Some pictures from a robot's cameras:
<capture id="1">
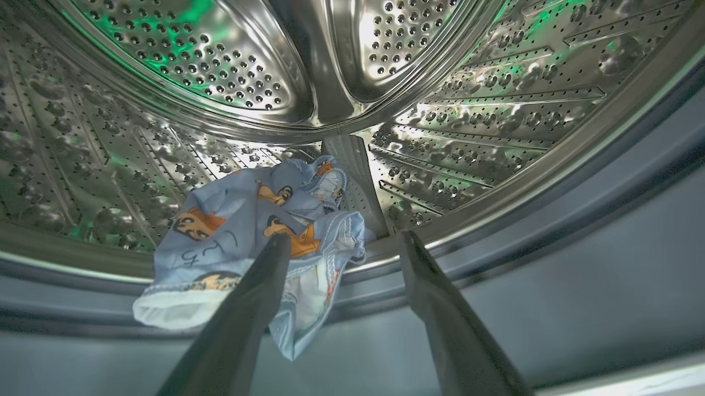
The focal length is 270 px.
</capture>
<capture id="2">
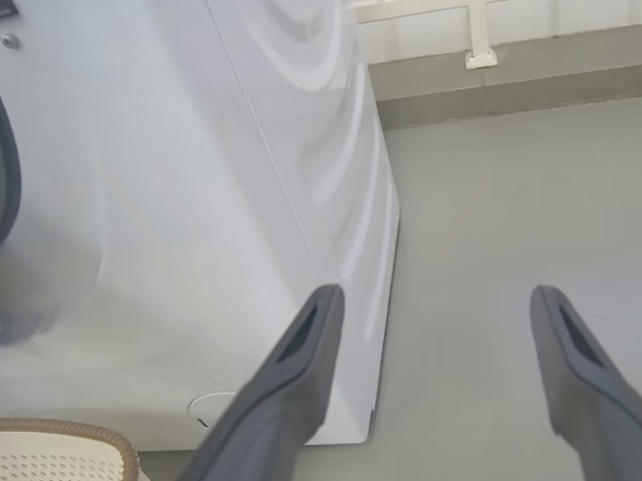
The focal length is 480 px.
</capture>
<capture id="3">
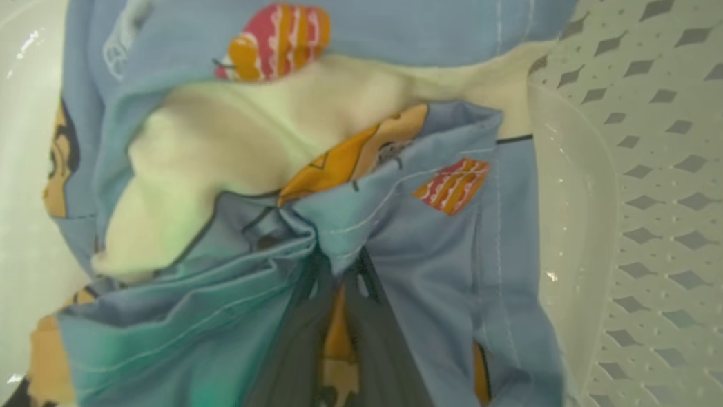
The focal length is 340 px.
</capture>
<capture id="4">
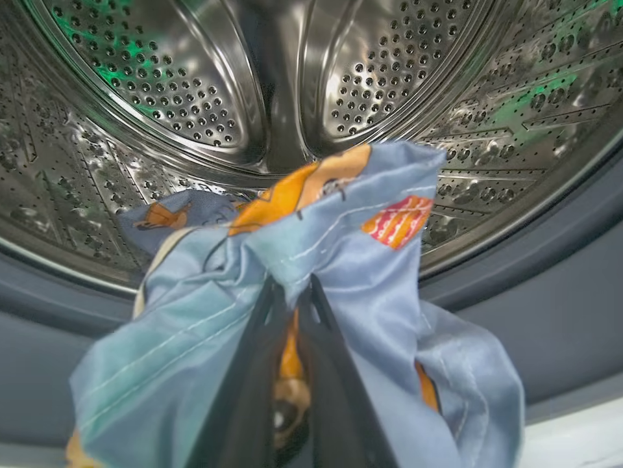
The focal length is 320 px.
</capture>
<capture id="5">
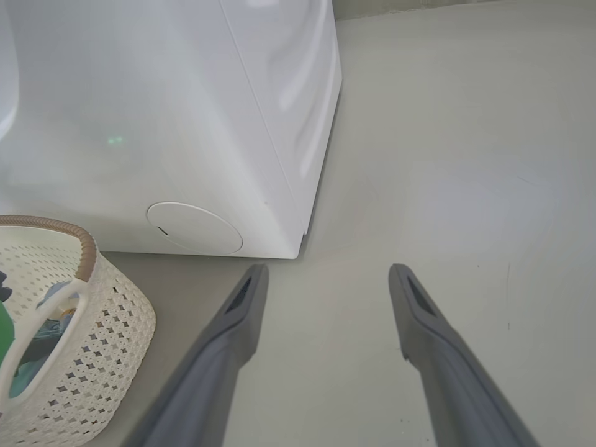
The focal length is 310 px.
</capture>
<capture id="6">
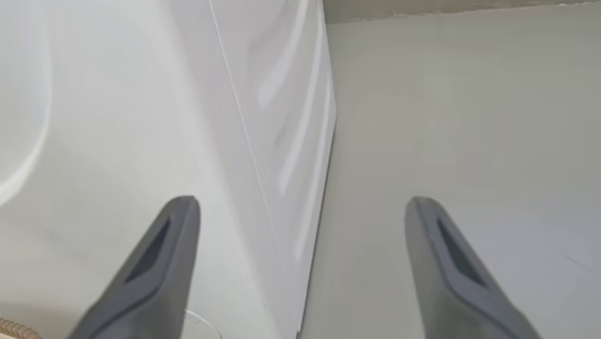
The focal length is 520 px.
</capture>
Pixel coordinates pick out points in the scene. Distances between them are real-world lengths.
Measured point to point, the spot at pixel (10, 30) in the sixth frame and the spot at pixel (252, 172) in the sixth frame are 0.18 m apart.
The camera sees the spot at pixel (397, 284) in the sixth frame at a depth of 0.56 m.
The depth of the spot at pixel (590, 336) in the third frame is 0.12 m.
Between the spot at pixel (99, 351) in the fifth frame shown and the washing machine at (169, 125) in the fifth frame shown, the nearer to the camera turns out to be the washing machine at (169, 125) in the fifth frame shown.
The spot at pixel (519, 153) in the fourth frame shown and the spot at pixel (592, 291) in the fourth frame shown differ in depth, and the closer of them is the spot at pixel (592, 291) in the fourth frame shown.
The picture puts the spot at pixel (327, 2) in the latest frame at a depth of 0.99 m.
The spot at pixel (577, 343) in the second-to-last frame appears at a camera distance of 0.25 m.
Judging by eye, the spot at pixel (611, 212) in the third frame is 0.11 m from the camera.
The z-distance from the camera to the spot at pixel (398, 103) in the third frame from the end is 0.41 m.
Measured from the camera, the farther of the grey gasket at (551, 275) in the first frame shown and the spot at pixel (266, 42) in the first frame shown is the spot at pixel (266, 42) in the first frame shown.
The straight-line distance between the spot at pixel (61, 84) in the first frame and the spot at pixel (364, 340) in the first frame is 0.38 m.
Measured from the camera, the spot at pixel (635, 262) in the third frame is 0.11 m away.
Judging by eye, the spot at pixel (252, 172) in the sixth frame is 0.38 m from the camera.
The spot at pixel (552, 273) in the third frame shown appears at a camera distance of 0.12 m.
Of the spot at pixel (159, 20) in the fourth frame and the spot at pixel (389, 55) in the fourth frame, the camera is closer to the spot at pixel (159, 20) in the fourth frame.
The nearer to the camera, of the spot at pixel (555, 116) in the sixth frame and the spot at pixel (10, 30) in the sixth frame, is the spot at pixel (10, 30) in the sixth frame.
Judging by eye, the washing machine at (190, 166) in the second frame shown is 0.29 m from the camera.
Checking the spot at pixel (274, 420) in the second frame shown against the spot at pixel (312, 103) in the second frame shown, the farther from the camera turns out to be the spot at pixel (312, 103) in the second frame shown.
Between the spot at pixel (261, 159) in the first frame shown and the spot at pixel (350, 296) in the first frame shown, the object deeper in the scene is the spot at pixel (261, 159) in the first frame shown.
